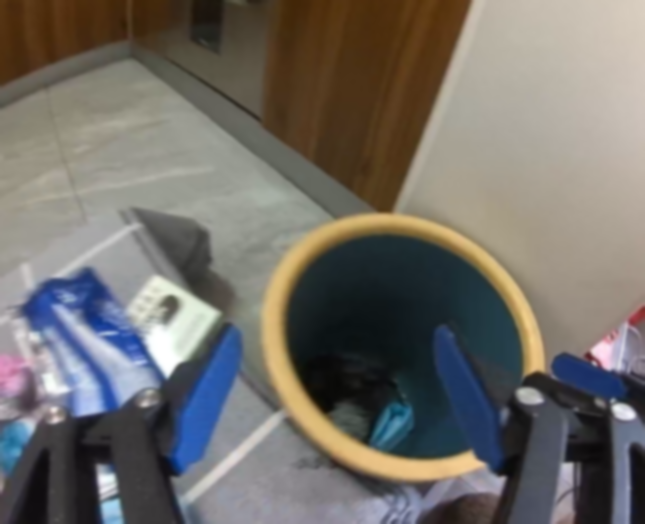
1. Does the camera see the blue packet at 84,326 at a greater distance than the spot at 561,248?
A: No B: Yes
A
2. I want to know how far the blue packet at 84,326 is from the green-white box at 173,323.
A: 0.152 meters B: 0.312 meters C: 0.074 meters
C
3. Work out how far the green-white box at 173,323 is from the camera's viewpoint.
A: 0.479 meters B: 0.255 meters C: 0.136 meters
B
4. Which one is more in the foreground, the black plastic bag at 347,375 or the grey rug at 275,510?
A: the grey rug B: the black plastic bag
A
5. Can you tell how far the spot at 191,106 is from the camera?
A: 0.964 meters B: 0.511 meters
A
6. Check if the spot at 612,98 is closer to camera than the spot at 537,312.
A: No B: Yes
B
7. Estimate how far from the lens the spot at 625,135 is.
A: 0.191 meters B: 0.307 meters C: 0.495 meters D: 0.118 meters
A
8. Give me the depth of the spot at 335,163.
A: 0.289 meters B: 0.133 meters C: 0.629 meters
C
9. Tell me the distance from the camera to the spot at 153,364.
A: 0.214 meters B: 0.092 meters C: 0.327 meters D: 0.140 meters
A
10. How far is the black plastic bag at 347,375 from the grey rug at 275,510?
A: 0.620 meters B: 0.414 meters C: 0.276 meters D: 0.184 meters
C
